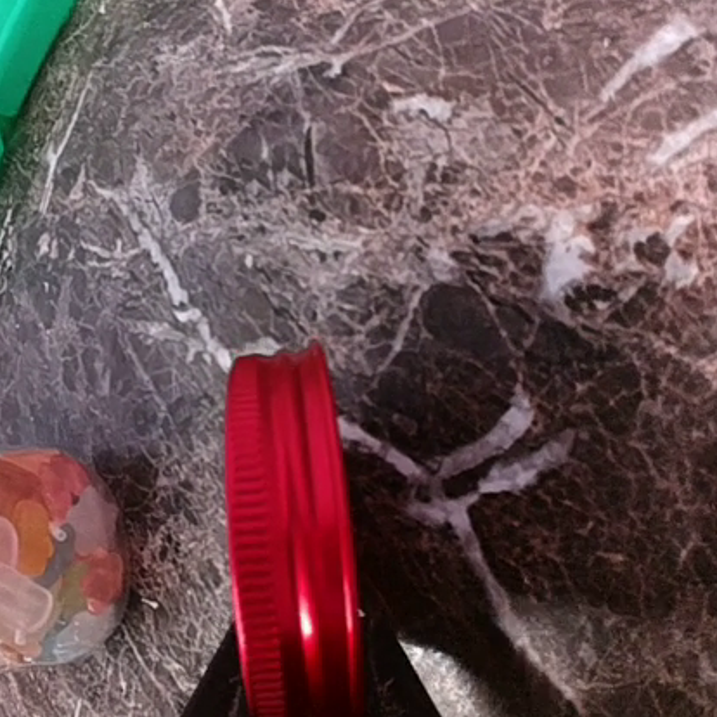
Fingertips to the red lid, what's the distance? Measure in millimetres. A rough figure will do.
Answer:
32
